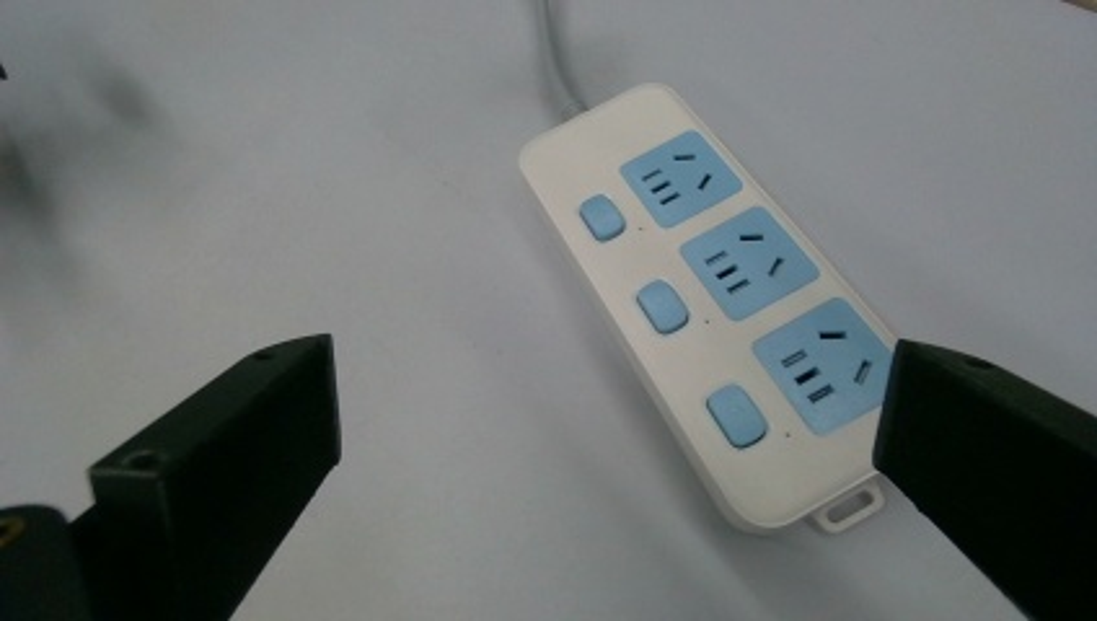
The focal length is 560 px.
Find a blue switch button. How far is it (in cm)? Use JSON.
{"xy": [661, 304], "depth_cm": 18.5}
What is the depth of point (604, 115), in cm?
22.6
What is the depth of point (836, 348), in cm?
17.0
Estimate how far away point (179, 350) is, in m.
0.253
